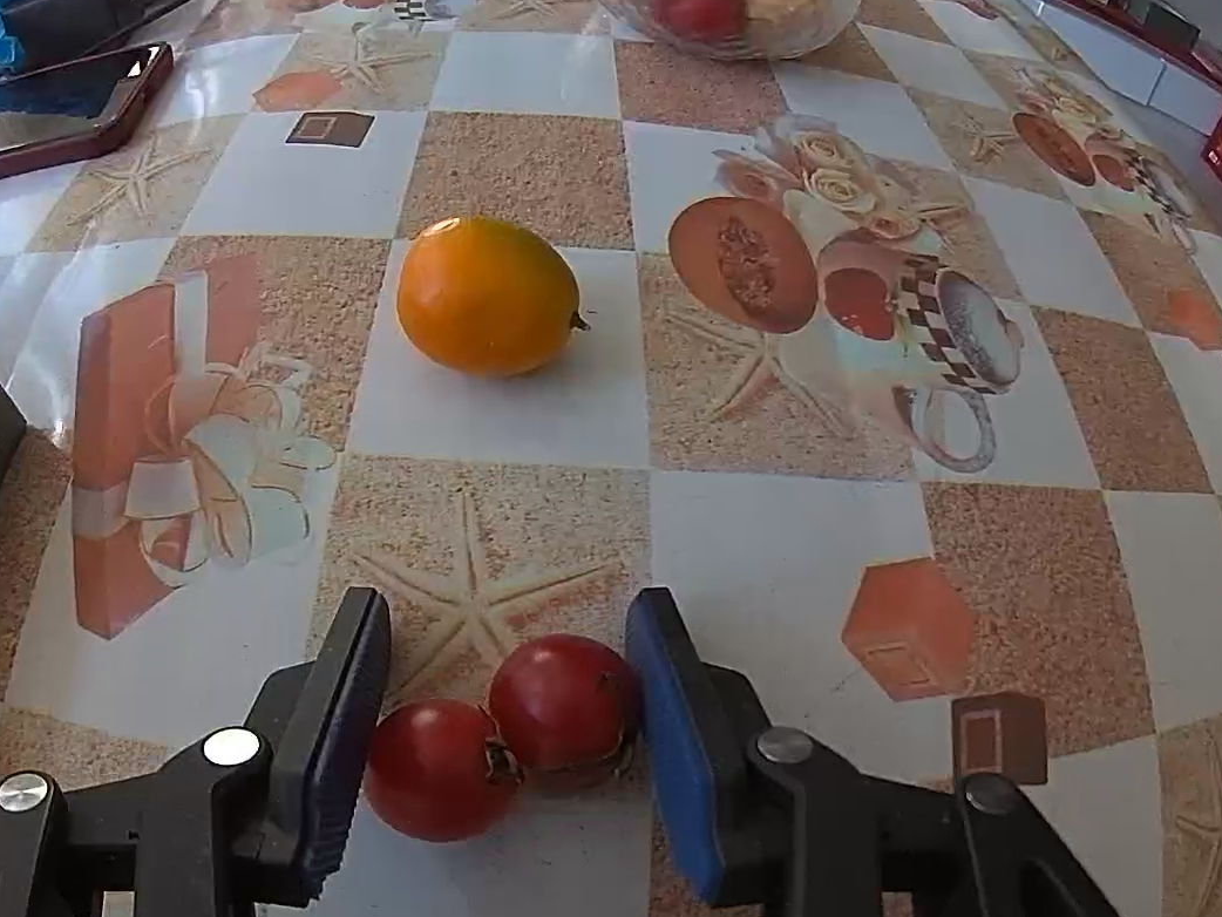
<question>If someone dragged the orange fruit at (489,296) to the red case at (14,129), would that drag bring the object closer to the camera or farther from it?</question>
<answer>Farther.</answer>
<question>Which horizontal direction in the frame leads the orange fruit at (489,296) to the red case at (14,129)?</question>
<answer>Left.</answer>
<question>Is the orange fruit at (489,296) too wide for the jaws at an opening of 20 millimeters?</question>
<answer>Yes.</answer>
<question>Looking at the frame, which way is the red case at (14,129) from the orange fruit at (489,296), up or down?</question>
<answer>Up.</answer>
